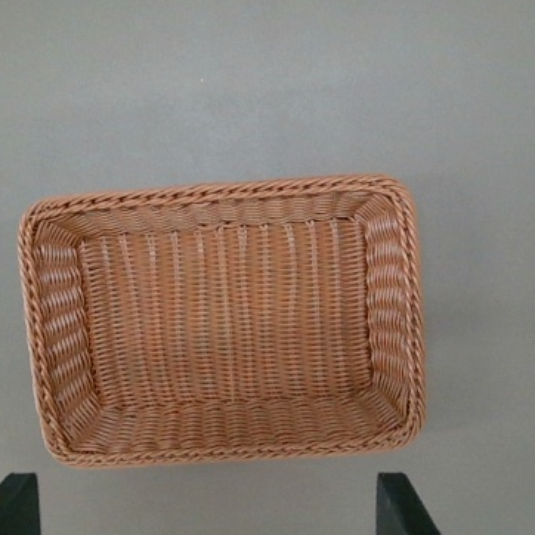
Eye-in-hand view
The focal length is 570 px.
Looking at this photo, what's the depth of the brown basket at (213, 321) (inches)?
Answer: 21.8 in
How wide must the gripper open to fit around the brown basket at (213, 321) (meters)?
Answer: 0.240 m
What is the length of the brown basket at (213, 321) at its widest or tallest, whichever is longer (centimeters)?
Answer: 33.9 cm
